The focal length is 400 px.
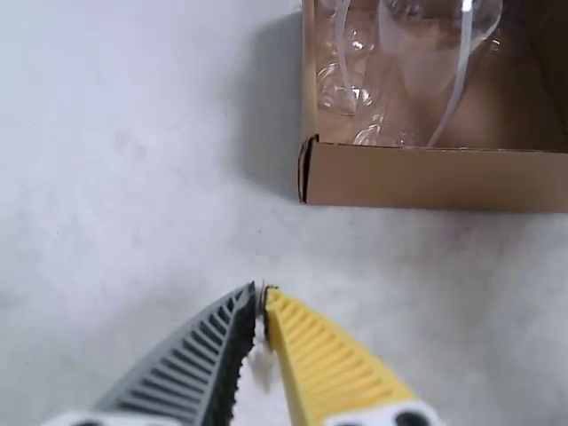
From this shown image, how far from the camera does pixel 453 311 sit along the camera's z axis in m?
0.177

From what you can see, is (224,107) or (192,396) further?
(224,107)

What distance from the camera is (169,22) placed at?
26.0cm

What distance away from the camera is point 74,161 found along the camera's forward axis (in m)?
0.212

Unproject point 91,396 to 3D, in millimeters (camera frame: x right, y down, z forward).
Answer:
(-78, 73, 162)

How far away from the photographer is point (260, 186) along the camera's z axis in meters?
0.205

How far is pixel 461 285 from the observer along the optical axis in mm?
181

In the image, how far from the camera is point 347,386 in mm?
89

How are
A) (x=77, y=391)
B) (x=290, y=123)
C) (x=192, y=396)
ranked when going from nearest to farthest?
(x=192, y=396) < (x=77, y=391) < (x=290, y=123)

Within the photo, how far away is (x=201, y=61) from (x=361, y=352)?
20.4cm

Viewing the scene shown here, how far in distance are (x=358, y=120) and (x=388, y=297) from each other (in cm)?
10.4

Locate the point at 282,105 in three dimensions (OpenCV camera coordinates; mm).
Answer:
(-2, -62, 227)

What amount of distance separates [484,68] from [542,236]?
11.9cm

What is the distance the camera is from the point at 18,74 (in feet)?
0.791

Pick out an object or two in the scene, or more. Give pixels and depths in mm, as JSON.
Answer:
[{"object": "cardboard box", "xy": [425, 177], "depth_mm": 179}]

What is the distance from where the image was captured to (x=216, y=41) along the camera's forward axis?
0.251 meters

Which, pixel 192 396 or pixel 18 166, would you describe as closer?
pixel 192 396

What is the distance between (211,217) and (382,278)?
0.087 metres
